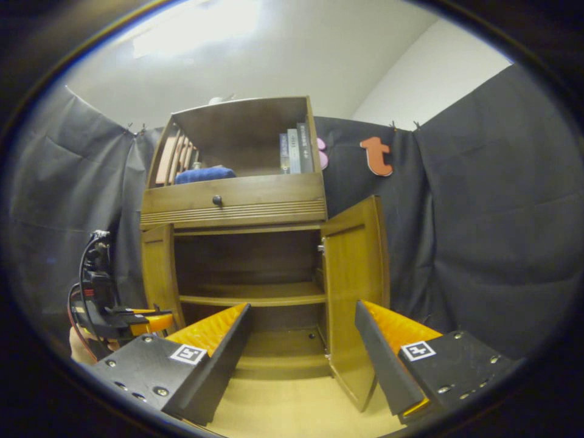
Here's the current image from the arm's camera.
Quick one: depth of the blue cloth at 204,174? Answer in a sentence.
Seen from the camera, the blue cloth at 204,174 lies at a depth of 52.7 cm.

How far apart are point 446,244 and the wooden shoe cabinet at 234,207 in real space, point to point? Answer in a sentence.
From point 446,244 to the wooden shoe cabinet at 234,207 it is 106.4 cm.

Tell me the distance from the viewpoint to the wooden shoe cabinet at 234,207. Answer in a sentence.
The camera is separated from the wooden shoe cabinet at 234,207 by 48.4 cm.

The blue cloth at 204,174 is how far from the shelf at 252,298? Answer in a sentence.
The estimated distance from the blue cloth at 204,174 to the shelf at 252,298 is 43.6 cm.

What's the distance to the shelf at 252,298 from the camera position? Answer in a sentence.
The z-distance from the camera to the shelf at 252,298 is 51.7 cm.

